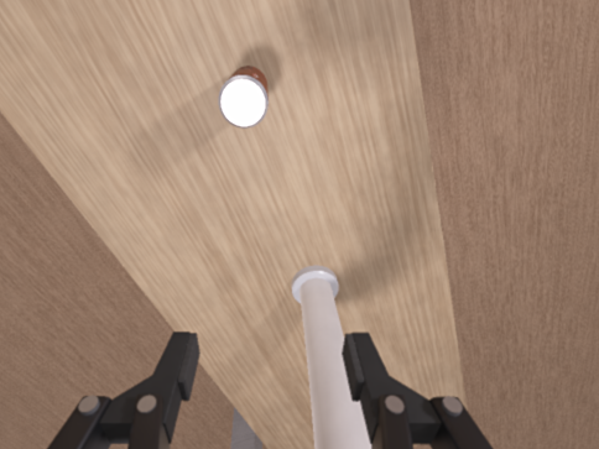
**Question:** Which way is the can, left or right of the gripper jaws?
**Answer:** Left

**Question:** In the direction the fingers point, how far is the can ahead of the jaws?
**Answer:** 29.1 centimeters

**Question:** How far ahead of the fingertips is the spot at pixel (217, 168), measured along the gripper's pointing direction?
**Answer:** 42.4 centimeters

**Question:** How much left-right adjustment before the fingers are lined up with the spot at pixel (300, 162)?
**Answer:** 4.5 centimeters to the right

